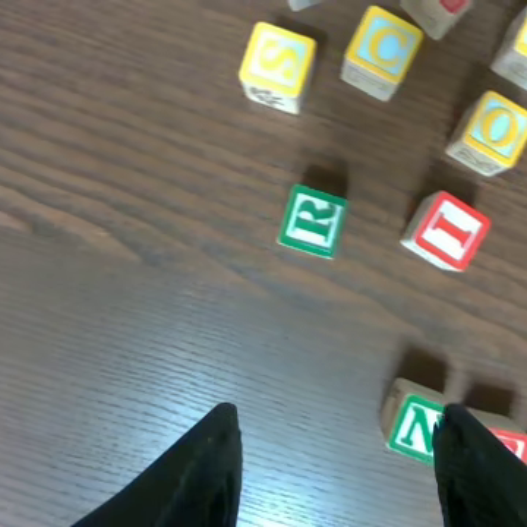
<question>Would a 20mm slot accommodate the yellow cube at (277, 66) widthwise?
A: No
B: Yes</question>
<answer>A</answer>
